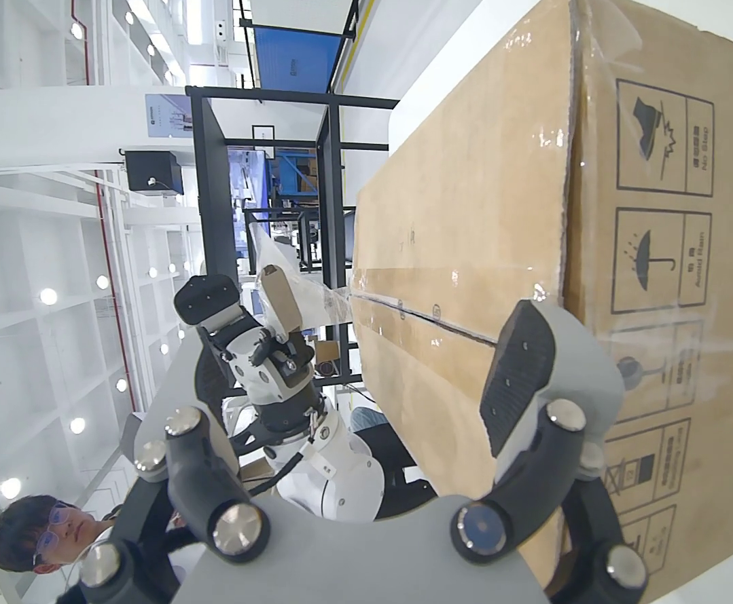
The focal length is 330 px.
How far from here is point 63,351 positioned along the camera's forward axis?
12.191 ft

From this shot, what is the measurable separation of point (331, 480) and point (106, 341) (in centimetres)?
534.7

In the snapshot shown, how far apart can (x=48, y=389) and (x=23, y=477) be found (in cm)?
85.9

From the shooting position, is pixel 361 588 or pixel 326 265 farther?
pixel 326 265

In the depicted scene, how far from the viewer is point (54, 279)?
12.066 ft

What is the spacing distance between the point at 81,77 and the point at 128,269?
7.628 ft

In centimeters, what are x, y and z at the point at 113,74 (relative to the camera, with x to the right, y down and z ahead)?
(-298.2, -265.0, 366.5)

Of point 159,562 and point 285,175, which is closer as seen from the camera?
point 159,562

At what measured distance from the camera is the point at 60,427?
356.3cm

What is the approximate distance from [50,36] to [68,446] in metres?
4.50

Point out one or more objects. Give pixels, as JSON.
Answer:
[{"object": "box", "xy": [481, 224]}]

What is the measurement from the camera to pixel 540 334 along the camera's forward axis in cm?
8.7

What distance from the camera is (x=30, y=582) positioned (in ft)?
9.00

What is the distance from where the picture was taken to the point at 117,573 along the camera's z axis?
6.0 centimetres

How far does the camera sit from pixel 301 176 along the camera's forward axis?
351.0cm

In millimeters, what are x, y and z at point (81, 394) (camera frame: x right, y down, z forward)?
(-3369, 1120, 3867)

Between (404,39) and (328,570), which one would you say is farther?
(404,39)

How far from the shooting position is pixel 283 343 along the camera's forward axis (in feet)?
0.82
